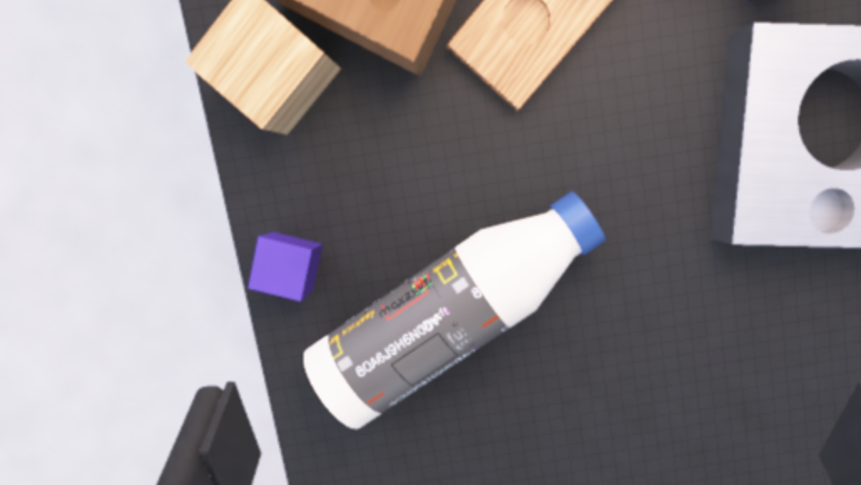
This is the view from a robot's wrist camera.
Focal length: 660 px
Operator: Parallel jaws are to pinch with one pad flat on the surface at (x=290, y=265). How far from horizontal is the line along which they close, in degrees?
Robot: 90 degrees
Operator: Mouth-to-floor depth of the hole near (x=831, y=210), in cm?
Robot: 1.1 cm
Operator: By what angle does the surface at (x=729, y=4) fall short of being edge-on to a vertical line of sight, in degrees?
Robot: 90 degrees
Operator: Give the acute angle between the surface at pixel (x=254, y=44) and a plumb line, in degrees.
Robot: 90 degrees
